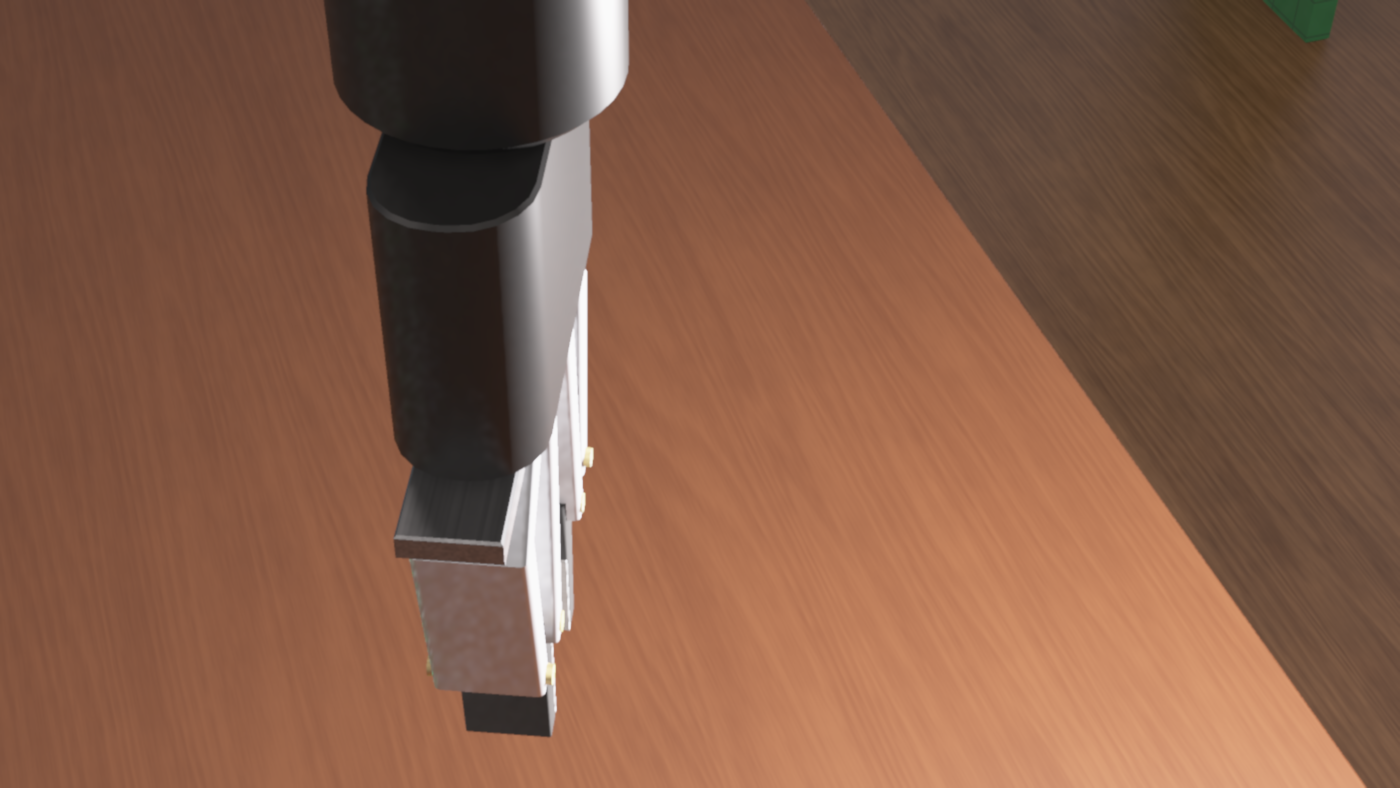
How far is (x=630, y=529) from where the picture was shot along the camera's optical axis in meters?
1.06

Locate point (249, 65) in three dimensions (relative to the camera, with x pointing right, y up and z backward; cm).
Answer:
(-28.1, 20.5, -135.4)

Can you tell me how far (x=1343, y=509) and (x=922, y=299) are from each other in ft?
3.50

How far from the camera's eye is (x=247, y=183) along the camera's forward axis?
4.141 feet

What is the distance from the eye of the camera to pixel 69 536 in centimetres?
104.8

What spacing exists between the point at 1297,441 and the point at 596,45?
1919mm

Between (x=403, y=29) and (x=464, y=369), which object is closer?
(x=403, y=29)

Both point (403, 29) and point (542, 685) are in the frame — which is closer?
point (403, 29)

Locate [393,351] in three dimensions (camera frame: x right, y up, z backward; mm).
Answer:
(-55, 8, -390)

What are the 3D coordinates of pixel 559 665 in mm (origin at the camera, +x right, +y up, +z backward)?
(-64, -124, -990)

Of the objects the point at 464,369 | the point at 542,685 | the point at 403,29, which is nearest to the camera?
the point at 403,29

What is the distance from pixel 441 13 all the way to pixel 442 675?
0.510 feet

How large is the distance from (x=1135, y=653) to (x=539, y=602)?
0.61 metres

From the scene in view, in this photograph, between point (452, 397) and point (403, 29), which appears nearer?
point (403, 29)

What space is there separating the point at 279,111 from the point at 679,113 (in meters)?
0.24

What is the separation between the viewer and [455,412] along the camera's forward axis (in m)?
0.39

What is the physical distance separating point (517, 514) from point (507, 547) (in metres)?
0.02

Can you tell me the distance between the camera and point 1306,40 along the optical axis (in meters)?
2.73

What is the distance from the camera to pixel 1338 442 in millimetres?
2187

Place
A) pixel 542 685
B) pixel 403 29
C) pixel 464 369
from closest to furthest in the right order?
pixel 403 29 → pixel 464 369 → pixel 542 685

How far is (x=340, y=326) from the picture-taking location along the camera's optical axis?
116.7 centimetres

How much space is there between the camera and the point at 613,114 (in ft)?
4.33

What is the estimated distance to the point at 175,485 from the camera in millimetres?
1075
